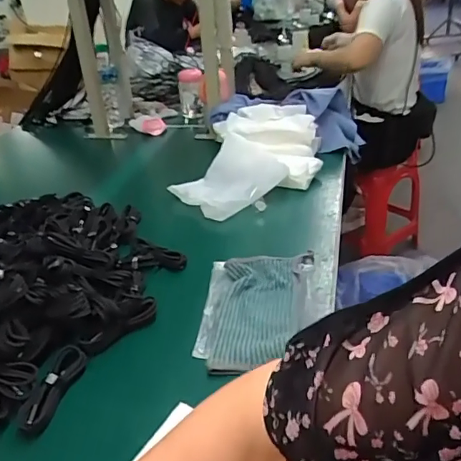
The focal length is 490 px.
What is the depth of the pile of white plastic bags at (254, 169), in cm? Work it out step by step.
Endpoints: (167, 189), (316, 133)
True size ≈ 32.8 cm
Apparent size = √((316 - 167)² + (189 - 133)²) = 159 px
Depth = focal length · true size / apparent size = 490 · 32.8 / 159 = 101.1 cm
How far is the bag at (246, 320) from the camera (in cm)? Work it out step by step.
Endpoints: (241, 258), (241, 374)
True size ≈ 15.4 cm
Apparent size = 374 - 258 = 116 px
Depth = focal length · true size / apparent size = 490 · 15.4 / 116 = 65.1 cm
